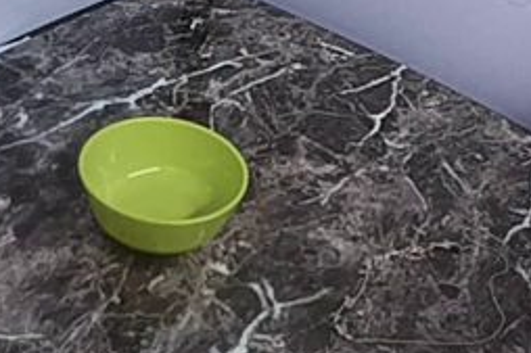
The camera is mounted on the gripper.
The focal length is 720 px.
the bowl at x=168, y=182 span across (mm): 110
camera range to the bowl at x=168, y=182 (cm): 52.3
